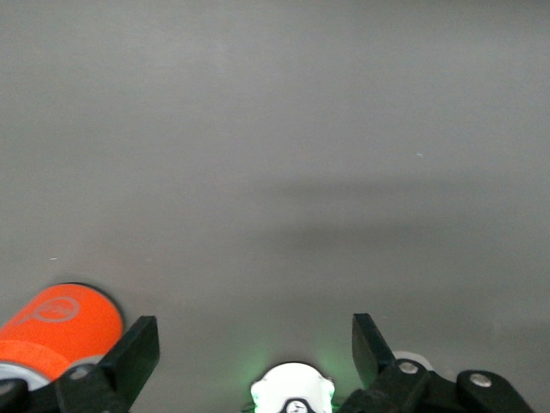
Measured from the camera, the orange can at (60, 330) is 54.0 cm away.
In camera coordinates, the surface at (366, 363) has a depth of 12.9 cm.
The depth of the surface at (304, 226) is 64.1 cm.
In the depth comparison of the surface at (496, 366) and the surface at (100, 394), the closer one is the surface at (100, 394).
